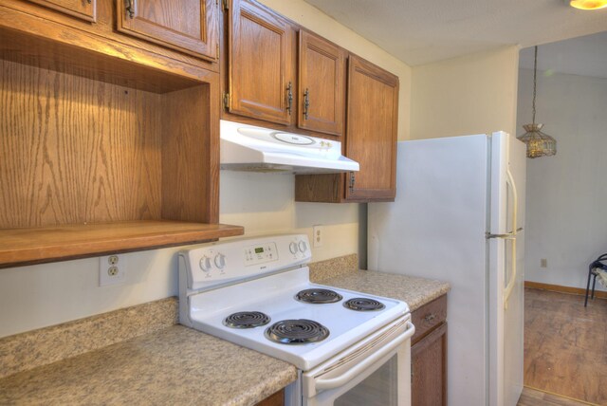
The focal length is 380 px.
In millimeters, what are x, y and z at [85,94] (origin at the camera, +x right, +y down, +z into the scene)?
(-675, -337, 1178)

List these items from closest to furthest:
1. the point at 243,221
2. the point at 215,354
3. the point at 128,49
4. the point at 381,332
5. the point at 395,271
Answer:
the point at 128,49 < the point at 215,354 < the point at 381,332 < the point at 243,221 < the point at 395,271

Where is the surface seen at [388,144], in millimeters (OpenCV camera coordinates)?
(474, -326, 2123)

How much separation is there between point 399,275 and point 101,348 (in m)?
1.58

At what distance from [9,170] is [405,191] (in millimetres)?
1825

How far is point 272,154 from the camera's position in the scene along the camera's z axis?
3.94ft

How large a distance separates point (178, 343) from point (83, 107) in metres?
0.81

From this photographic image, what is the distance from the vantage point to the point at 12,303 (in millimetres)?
1054

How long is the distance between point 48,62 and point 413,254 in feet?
6.23

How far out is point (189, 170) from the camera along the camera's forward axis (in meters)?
1.26

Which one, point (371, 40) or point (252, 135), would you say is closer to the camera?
point (252, 135)

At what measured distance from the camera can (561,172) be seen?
16.2 ft

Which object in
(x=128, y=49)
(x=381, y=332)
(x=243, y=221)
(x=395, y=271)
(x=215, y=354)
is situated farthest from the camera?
(x=395, y=271)

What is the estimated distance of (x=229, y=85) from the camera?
1.26 metres

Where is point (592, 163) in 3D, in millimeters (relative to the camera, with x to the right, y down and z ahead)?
(3599, -491, 4734)

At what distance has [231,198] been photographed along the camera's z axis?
1648 millimetres

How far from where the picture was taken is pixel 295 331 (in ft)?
4.16

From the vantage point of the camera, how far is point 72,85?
1.15m

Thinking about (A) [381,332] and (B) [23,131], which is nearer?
(B) [23,131]

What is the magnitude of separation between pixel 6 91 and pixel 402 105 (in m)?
2.37

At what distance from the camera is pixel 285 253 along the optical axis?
173 cm

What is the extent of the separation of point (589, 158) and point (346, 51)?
4.47 metres
